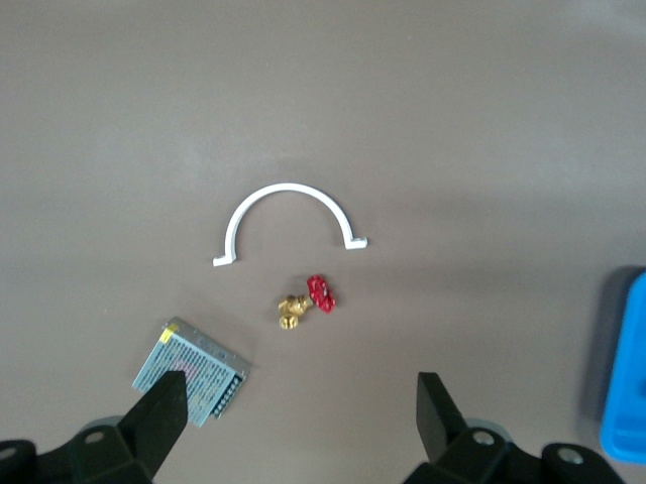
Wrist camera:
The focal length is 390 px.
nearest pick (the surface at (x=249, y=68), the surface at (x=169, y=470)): surface at (x=249, y=68)
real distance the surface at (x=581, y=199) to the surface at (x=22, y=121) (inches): 29
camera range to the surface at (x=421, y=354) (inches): 21
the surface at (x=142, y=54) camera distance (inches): 19
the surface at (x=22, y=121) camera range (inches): 20
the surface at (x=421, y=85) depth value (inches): 19
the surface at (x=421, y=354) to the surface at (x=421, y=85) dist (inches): 14
